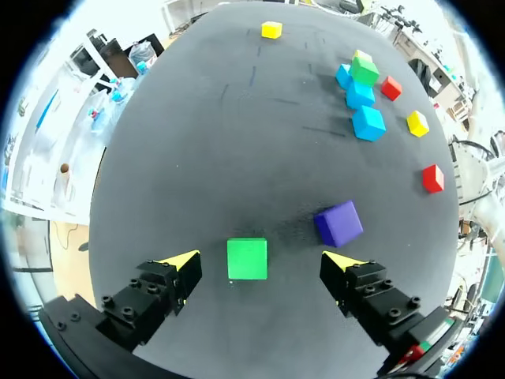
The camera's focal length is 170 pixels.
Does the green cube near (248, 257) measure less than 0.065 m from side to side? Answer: Yes
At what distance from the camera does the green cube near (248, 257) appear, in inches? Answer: Estimated at 4.6 in.
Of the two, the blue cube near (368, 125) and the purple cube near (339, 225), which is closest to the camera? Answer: The purple cube is closer to the camera.
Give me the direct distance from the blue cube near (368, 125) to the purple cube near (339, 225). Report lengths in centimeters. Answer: Looks like 11.7 cm.
